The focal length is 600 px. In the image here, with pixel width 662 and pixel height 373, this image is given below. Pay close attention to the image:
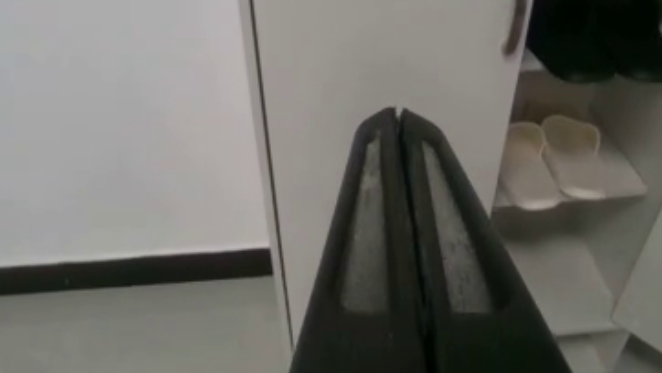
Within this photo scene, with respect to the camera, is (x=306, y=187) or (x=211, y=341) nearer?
(x=306, y=187)

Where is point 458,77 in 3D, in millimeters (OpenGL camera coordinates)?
(113, 97, -524)

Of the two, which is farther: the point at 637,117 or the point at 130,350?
the point at 130,350

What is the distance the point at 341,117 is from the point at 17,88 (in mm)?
496

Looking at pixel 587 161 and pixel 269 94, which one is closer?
pixel 269 94

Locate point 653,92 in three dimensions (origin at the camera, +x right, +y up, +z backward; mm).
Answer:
(393, 115, -711)

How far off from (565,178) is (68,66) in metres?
0.650

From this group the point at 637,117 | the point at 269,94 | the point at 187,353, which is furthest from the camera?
the point at 187,353

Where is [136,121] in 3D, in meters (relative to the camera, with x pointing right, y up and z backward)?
(-0.271, 0.092, -0.841)

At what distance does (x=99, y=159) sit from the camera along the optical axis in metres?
0.881

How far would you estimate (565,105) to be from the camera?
873 millimetres

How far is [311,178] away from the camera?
581mm

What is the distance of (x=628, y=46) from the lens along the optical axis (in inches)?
23.64

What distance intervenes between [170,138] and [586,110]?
24.09 inches

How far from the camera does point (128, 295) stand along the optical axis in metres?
1.045

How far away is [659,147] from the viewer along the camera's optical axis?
714mm

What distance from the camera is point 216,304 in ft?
3.382

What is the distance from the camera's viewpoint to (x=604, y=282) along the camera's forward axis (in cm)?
88.9

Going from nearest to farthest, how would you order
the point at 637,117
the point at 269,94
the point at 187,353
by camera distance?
the point at 269,94 < the point at 637,117 < the point at 187,353

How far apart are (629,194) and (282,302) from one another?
453 millimetres

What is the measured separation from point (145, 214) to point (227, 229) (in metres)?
0.132

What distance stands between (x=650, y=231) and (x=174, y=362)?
0.713 m

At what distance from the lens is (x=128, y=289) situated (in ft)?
3.457
